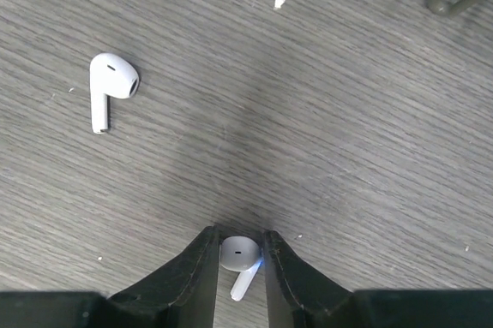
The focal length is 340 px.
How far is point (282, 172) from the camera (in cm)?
14.4
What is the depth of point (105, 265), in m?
0.16
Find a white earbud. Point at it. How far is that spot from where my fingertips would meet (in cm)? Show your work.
Where the fingertips would meet: at (239, 238), depth ≈ 14.9 cm
White earbud: at (113, 78), depth ≈ 12.6 cm
Ahead = object depth − fingertip depth = 12.6 − 14.9 = -2.3 cm
Right of the fingertips ≈ -4.7 cm
Down from the fingertips ≈ -6.4 cm
Total distance = √(ahead² + right² + down²) = √((-2.3)² + (-4.7)² + (-6.4)²) = 8.3 cm
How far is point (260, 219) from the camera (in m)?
0.15
